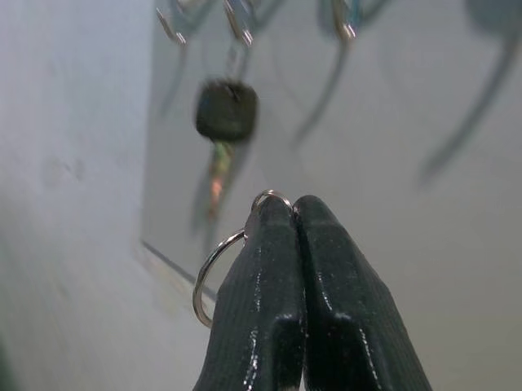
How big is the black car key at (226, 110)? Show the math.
Physical size ≈ 3.3 cm
Edge pixels: (223, 141), (230, 79)
Size in the image = sqrt((230 - 223)^2 + (141 - 79)^2) = 62 px
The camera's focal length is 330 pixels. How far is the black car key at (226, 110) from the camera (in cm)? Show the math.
Depth = focal length * physical size / size in the image = 330 * 3.3 / 62 = 17.6 cm
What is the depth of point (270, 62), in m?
0.176
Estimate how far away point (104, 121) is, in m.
0.312
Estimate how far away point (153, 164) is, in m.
0.266
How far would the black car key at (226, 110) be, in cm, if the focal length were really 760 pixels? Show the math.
Depth = focal length * physical size / size in the image = 760 * 3.3 / 62 = 40.5 cm
